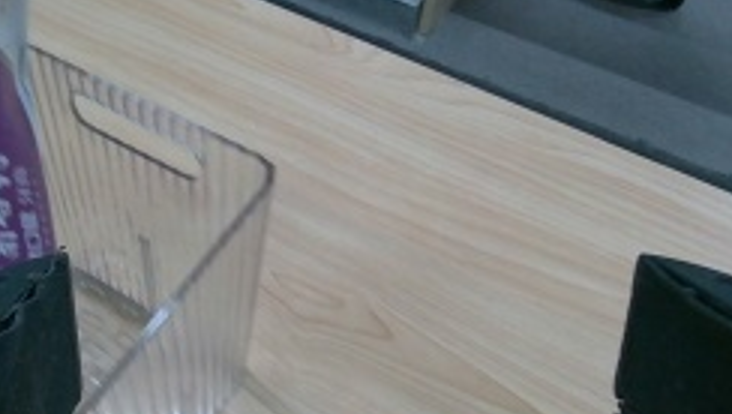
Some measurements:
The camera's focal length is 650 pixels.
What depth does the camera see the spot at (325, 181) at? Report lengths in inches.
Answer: about 13 inches
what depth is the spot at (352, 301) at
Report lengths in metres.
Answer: about 0.29 metres
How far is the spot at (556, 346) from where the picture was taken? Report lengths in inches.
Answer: about 12 inches
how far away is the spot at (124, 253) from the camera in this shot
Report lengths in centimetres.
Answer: about 25 centimetres
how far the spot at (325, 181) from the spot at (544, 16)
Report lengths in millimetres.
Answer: about 1430 millimetres
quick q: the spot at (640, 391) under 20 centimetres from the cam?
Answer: yep
